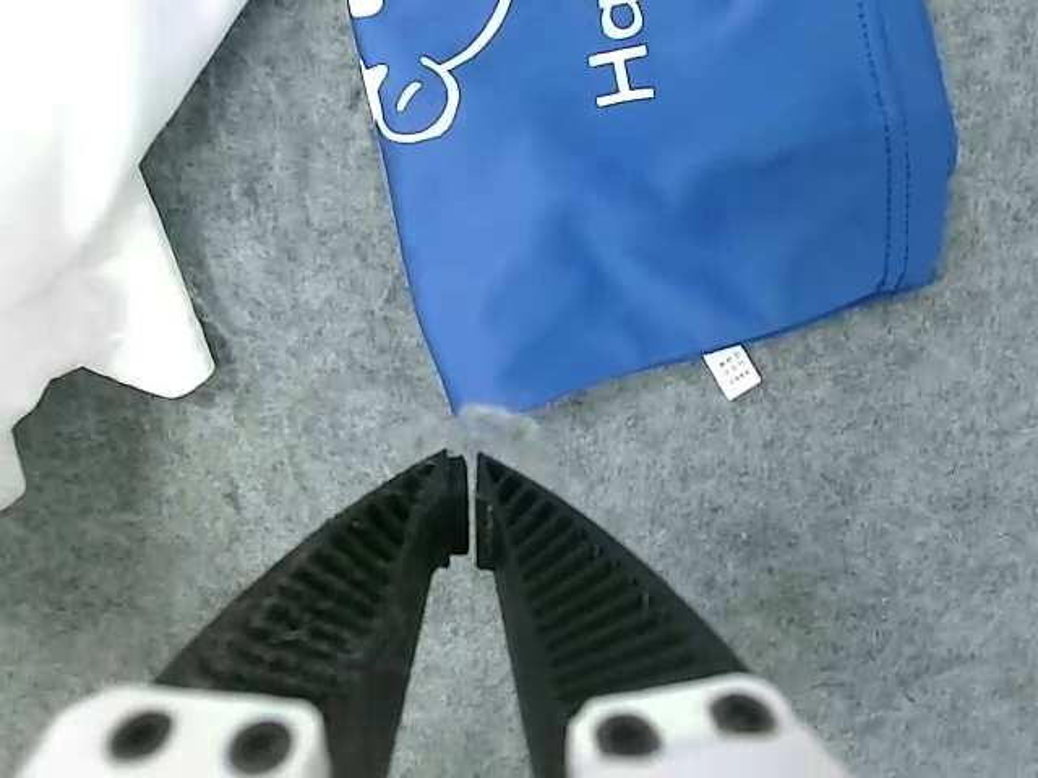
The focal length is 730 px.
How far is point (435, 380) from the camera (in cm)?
25.8
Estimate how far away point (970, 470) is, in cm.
27.1
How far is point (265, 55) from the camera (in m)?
0.247
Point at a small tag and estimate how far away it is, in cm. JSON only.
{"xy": [730, 365], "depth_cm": 25.8}
